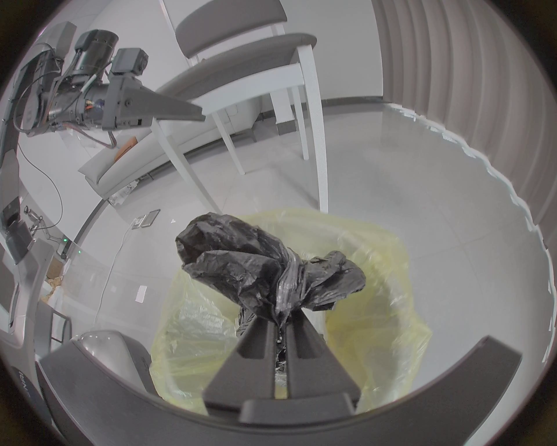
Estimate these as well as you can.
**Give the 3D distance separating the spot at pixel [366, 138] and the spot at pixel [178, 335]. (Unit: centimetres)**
Around 106.6 cm, point to point.

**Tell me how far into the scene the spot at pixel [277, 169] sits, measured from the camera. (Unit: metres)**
Around 0.708 m.

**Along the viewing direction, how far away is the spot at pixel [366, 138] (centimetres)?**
I'd say 73.0 cm.

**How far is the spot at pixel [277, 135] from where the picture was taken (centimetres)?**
It's about 104.2 cm away.

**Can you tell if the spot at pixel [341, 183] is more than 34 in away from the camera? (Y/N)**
N

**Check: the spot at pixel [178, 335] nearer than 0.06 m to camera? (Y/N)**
N

